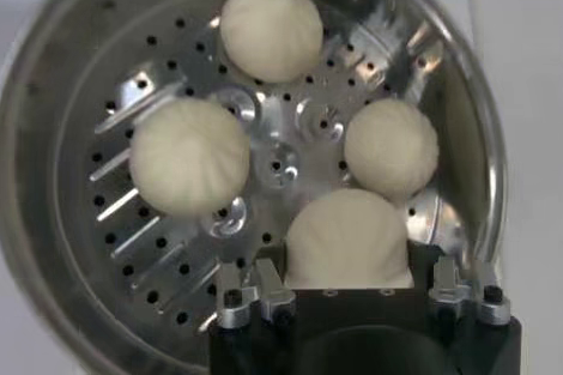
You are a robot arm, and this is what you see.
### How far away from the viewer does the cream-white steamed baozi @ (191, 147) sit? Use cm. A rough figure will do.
The camera is 23 centimetres from the cream-white steamed baozi @ (191, 147).

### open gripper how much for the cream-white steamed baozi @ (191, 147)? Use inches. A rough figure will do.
Around 3 inches across.

